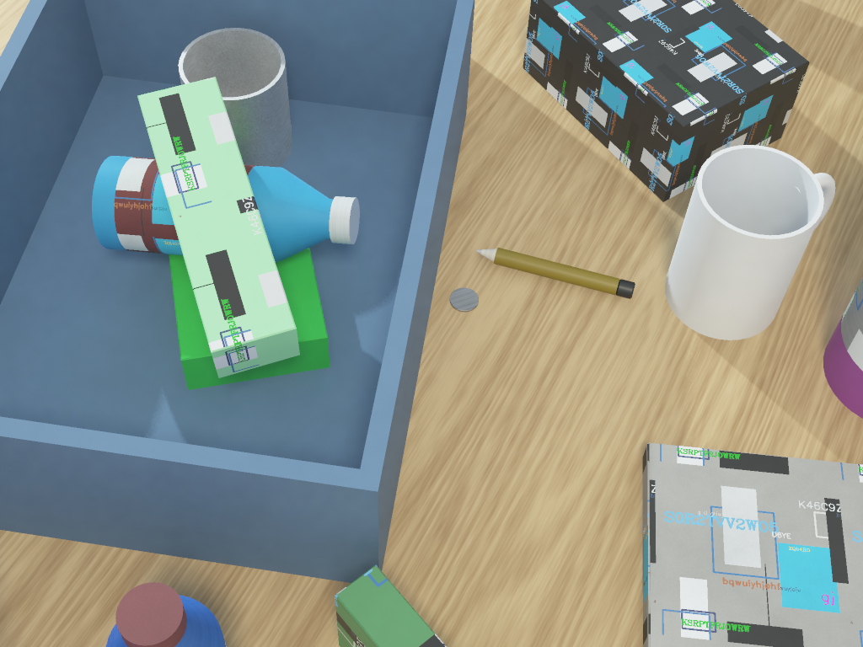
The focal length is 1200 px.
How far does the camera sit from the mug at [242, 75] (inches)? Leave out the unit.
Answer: 35.5
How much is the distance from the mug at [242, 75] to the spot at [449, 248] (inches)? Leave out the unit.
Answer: 8.2
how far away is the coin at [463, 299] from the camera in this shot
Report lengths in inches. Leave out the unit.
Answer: 32.8
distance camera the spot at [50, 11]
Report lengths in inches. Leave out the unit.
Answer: 32.7
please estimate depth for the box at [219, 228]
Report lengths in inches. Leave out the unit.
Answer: 27.4
